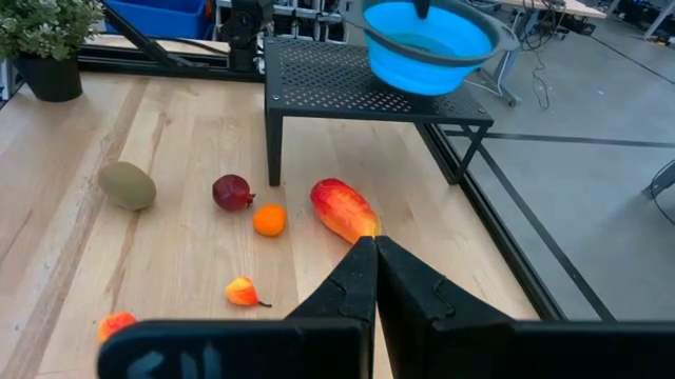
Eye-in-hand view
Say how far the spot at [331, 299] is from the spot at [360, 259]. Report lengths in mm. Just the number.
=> 22
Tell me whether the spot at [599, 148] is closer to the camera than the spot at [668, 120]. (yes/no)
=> yes
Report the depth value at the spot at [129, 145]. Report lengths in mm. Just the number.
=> 510
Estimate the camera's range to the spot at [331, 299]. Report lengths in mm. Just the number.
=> 65
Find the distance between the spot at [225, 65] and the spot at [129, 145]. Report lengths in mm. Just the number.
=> 292
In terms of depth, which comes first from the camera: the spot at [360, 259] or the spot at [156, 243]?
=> spot at [360, 259]
